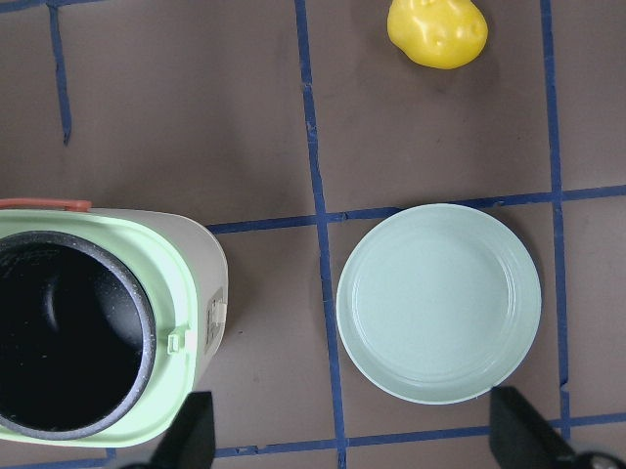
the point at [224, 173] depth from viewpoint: 46.2 cm
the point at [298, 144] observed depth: 45.8 cm
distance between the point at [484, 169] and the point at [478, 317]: 15.1 cm
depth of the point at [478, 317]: 46.5 cm
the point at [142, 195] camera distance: 46.4 cm
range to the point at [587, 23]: 44.5 cm
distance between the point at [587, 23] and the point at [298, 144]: 31.0 cm
